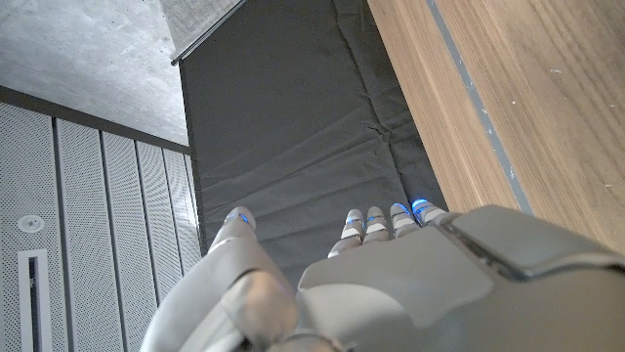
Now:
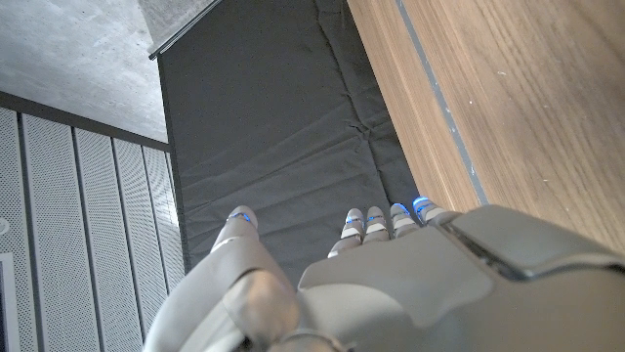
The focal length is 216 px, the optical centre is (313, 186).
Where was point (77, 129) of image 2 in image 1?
[104, 133]
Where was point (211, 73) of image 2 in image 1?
[230, 77]
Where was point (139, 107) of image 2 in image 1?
[160, 111]
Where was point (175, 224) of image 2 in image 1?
[193, 224]
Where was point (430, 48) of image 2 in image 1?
[465, 47]
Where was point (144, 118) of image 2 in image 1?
[165, 122]
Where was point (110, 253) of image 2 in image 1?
[133, 251]
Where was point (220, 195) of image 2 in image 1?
[238, 196]
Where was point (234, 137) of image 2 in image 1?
[253, 139]
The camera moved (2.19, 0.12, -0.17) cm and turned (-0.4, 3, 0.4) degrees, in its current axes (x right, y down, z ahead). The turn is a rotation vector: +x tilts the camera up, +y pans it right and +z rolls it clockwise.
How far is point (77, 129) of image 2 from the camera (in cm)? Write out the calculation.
Match in image 1: (104, 133)
Lens distortion: small
Without the rotation = (104, 133) rotated by (0.4, -3, -0.4) degrees = (80, 130)
Shift in x = 80 - 77 = 3 px, too small to triangulate
Depth by eye ≈ 125.4 cm
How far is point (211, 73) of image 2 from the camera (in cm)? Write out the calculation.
Match in image 1: (230, 77)
Lens distortion: small, but non-square pixels can throw off triangulation
Depth by eye ≈ 89.7 cm
